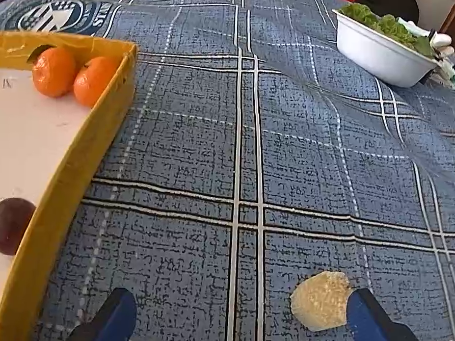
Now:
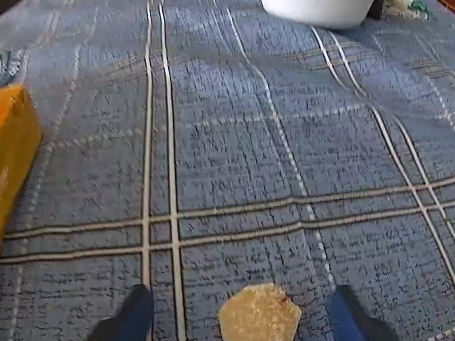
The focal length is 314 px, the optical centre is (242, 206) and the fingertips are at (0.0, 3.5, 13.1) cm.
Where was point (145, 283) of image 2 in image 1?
[233, 253]
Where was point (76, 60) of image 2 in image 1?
[168, 36]
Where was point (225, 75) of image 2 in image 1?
[307, 99]
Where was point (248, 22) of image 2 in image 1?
[325, 55]
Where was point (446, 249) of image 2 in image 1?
[447, 284]
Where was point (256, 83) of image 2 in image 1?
[331, 114]
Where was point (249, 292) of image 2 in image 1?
[324, 276]
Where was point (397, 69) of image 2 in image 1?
[434, 134]
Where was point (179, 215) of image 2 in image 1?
[264, 205]
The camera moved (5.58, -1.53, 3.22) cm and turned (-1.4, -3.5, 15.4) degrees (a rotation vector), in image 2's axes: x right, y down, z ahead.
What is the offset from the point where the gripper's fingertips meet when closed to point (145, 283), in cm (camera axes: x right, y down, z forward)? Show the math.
Match in image 1: (233, 253)
Lens distortion: small
Corrected for the turn = (233, 253) rotated by (1.4, 3.5, -15.4) degrees = (264, 243)
Shift in x = 264 − 145 = 119 px
Pixels from centre = 264 − 242 = 22 px
Depth = (focal length × move right − pixels from centre × move ahead) / shift = (314 × 5.58 − 22 × 3.22) / 119 = (1752.12 − 70.84) / 119 = 1681.28 / 119 = 14.1 cm
Right of the camera ≈ -4.6 cm
Down from the camera ≈ 3.6 cm
Offset = (right, down, depth) − fingertips = (-4.6, 3.6, 14.1) − (0.0, 3.5, 13.1) = (-4.6, 0.1, 1.0) cm
Between the fingers? maybe
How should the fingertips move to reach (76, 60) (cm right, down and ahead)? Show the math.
Match in image 1: (168, 36)
Lens distortion: too large to triangulate
Depth by eye ≈ 24.3 cm
Right of the camera ≈ -15.6 cm
Down from the camera ≈ -13.8 cm
Offset = (right, down, depth) − fingertips = (-15.6, -13.8, 24.3) − (0.0, 3.5, 13.1) = (-15.6, -17.3, 11.2) cm
Between the fingers? no
